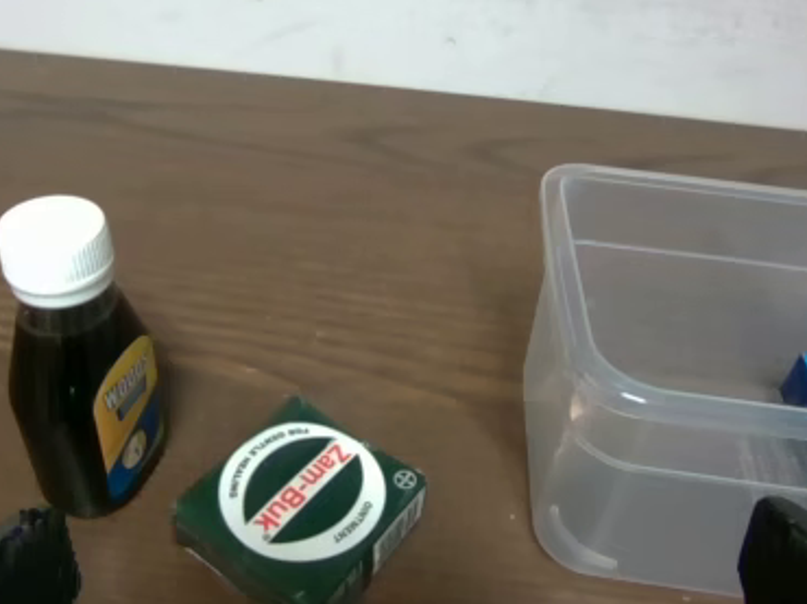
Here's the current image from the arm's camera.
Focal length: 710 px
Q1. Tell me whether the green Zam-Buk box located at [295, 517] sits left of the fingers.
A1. Yes.

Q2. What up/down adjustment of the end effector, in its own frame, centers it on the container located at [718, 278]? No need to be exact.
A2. Down 6 cm.

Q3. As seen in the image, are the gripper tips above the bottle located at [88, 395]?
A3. No.

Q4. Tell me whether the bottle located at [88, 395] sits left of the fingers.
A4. Yes.

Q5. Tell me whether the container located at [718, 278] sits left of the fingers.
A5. No.

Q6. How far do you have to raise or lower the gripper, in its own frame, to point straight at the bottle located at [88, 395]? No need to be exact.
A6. Down 5 cm.

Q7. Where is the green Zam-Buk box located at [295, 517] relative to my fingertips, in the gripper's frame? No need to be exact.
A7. Left 3 cm, then down 10 cm, then forward 10 cm.

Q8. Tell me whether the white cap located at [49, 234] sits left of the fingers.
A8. Yes.

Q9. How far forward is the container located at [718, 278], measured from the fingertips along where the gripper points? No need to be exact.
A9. 21 cm.

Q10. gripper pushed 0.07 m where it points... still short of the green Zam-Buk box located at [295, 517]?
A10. Yes.

